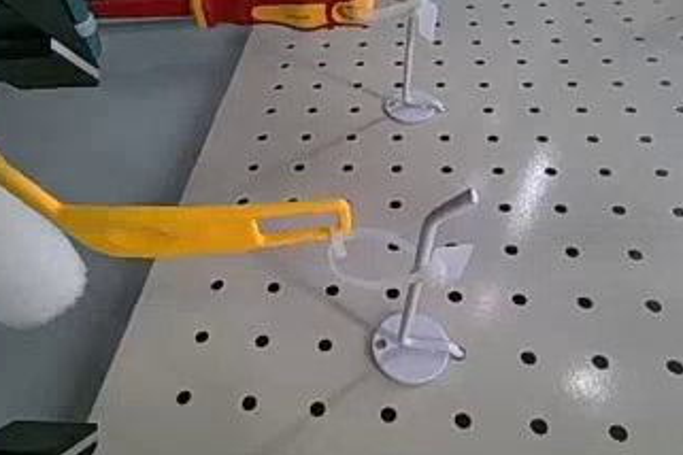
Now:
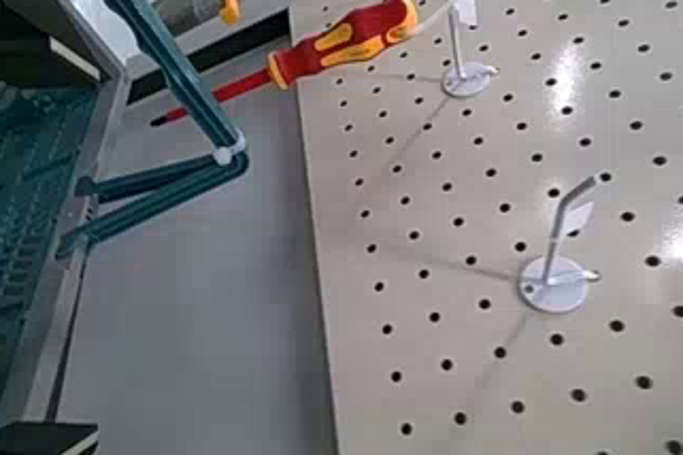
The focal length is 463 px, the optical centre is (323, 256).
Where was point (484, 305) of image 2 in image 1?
[324, 346]
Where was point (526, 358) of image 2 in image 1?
[345, 425]
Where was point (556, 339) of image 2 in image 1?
[388, 413]
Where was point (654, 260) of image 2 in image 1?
[531, 357]
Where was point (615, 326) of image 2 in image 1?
[461, 420]
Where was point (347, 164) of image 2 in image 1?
[250, 146]
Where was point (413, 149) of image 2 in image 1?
[326, 155]
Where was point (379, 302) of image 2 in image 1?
[209, 303]
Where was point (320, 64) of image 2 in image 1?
[251, 15]
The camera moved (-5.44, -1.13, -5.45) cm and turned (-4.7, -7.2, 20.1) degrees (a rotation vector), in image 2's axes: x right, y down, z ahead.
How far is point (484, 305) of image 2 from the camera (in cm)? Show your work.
Same point in image 1: (324, 346)
Lens distortion: small
Corrected for the turn = (324, 346) rotated by (4.7, 7.2, -20.1) degrees = (405, 293)
Disparity in x = 405 - 484 = -79 px
Pixels from centre = 405 - 323 = 82 px
Depth = (focal length * move right - pixels from centre * move ahead) / disparity = (463 * (-5.44) - 82 * (-5.45)) / (-79) = (-2518.72 - (-446.9)) / (-79) = -2071.82 / (-79) = 26.2 cm
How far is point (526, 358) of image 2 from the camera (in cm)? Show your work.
Same point in image 1: (345, 425)
Lens distortion: small
Corrected for the turn = (345, 425) rotated by (4.7, 7.2, -20.1) degrees = (452, 359)
Disparity in x = 452 - 526 = -74 px
Pixels from centre = 452 - 323 = 129 px
Depth = (focal length * move right - pixels from centre * move ahead) / disparity = (463 * (-5.44) - 129 * (-5.45)) / (-74) = (-2518.72 - (-703.05)) / (-74) = -1815.67 / (-74) = 24.5 cm
